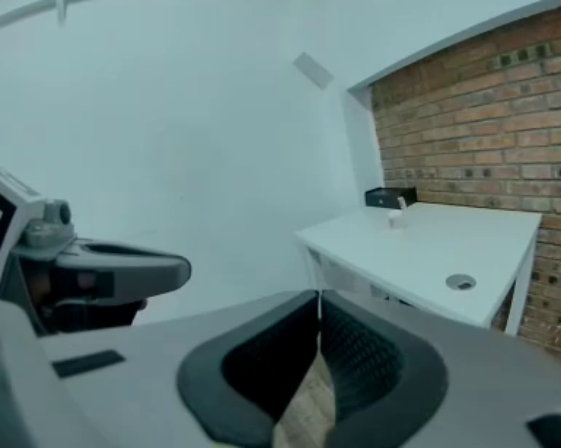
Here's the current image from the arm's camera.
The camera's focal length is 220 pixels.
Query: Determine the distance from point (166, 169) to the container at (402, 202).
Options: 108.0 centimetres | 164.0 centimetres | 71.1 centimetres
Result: 108.0 centimetres
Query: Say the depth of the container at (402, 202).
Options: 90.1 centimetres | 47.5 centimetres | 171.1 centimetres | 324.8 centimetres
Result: 90.1 centimetres
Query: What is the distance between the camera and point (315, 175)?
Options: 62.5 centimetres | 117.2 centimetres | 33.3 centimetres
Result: 117.2 centimetres
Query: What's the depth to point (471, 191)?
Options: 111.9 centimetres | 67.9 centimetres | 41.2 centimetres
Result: 67.9 centimetres
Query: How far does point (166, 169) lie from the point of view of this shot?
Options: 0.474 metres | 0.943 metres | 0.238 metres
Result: 0.943 metres
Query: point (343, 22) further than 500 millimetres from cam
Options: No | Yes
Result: Yes
